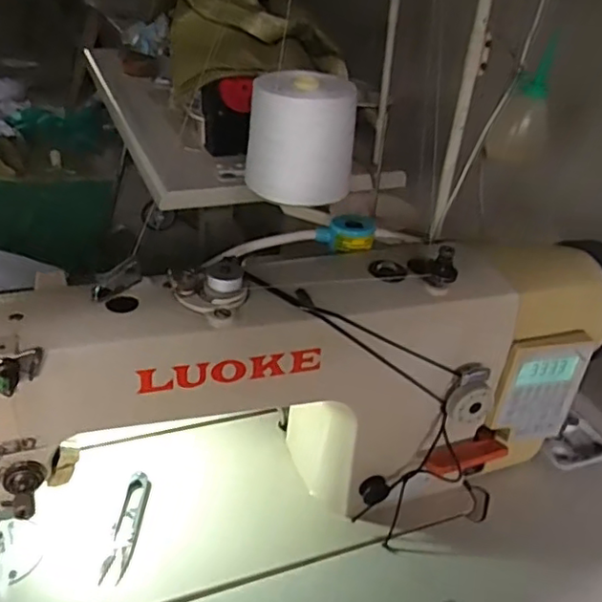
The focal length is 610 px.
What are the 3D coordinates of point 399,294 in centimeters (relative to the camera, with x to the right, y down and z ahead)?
(7.4, -0.5, 45.9)

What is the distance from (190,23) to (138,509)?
1.00 metres

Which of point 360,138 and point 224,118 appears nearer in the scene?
point 224,118

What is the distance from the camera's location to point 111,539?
50.9 centimetres

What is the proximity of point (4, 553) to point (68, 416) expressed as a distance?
0.572ft

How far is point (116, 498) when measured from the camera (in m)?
0.54

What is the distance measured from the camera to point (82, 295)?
408mm

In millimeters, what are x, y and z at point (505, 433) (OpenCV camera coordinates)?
(187, 121, 560)

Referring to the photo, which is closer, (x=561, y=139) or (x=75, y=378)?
(x=75, y=378)

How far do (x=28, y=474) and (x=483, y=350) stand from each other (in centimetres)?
34.7

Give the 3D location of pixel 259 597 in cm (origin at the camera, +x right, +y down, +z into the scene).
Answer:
(-3.2, 22.8, 47.0)

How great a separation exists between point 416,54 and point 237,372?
1083mm

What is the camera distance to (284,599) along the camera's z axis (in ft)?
1.56

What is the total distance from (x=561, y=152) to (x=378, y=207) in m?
0.34

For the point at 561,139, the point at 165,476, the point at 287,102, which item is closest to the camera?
the point at 165,476

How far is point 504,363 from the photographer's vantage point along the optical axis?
0.51 meters

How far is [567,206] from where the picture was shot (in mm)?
1041

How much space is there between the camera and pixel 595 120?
37.80 inches

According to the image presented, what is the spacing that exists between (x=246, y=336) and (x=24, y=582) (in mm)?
264

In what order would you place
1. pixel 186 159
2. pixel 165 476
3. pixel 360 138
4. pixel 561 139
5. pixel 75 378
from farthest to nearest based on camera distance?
pixel 360 138
pixel 186 159
pixel 561 139
pixel 165 476
pixel 75 378

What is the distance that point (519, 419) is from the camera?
1.805ft

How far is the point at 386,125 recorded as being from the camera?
1.34 meters

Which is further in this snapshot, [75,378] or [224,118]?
[224,118]
